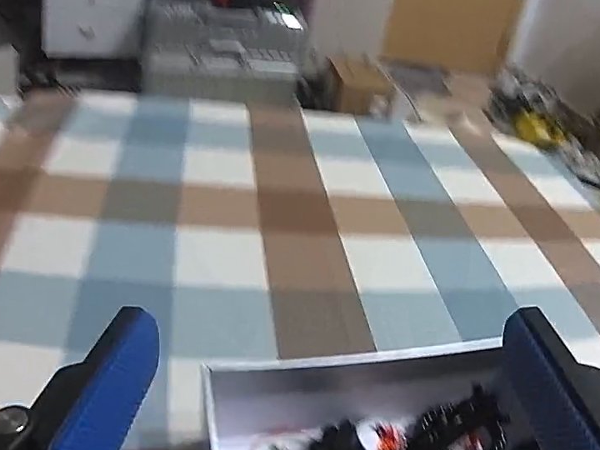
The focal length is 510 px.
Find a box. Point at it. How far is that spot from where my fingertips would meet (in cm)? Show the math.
Where the fingertips would meet: at (329, 316), depth: about 13.1 cm
Box: at (359, 88), depth: about 149.8 cm
Forward = object depth - fingertip depth = 149.8 - 13.1 = 136.7 cm
Right of the fingertips: about 8.6 cm
Down from the fingertips: about -31.1 cm
Distance = sqrt(forward^2 + right^2 + down^2) = sqrt(136.7^2 + 8.6^2 + (-31.1)^2) = 140.5 cm
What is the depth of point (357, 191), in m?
0.473
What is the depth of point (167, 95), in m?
1.397
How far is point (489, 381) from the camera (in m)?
0.270
